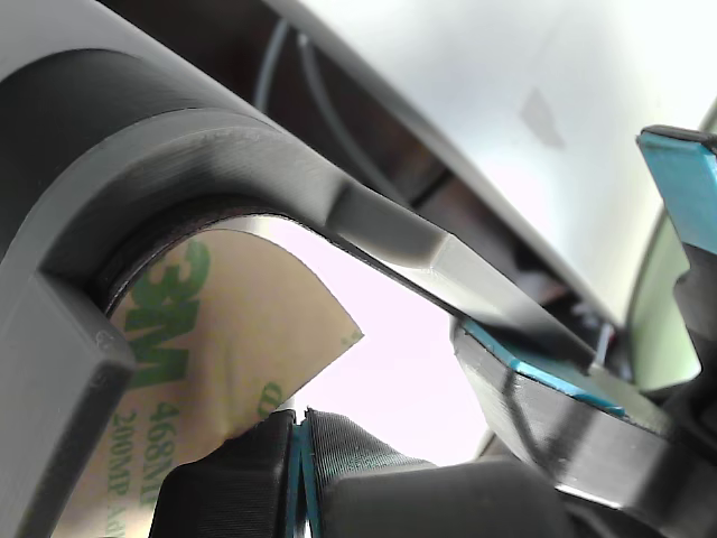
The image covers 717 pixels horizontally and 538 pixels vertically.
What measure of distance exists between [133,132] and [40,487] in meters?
0.051

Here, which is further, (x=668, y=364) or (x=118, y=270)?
(x=668, y=364)

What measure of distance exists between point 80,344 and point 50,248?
18 millimetres

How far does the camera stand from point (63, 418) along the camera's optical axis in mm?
82

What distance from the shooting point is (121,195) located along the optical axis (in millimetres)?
99

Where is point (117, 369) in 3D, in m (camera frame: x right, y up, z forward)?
(-0.029, -0.009, 0.083)

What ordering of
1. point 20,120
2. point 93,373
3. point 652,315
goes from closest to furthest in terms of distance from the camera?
point 93,373 → point 20,120 → point 652,315

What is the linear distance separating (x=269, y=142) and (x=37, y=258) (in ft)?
0.129

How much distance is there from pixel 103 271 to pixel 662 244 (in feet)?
1.771

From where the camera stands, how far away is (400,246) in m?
0.124

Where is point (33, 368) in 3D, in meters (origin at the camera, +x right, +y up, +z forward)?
(-0.042, -0.010, 0.087)

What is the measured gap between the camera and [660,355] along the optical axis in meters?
0.612

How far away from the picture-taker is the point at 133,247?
10.2 cm

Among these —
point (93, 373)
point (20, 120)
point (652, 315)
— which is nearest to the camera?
point (93, 373)

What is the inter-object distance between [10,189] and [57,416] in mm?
47

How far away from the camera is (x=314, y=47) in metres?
0.250

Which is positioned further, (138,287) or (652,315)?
(652,315)

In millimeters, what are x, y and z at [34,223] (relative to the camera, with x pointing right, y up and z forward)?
(-47, 9, 97)

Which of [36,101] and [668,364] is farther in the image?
[668,364]

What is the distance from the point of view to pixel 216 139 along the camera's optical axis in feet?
0.349

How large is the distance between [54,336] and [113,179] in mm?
23

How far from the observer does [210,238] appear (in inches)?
4.12

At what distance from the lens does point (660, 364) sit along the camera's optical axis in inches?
24.27
